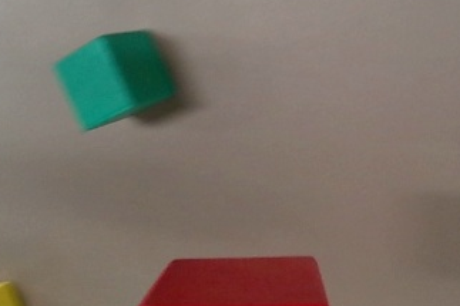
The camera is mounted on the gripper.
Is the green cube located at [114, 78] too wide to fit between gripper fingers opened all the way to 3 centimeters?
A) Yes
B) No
A
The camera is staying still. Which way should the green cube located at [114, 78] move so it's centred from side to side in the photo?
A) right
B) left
A
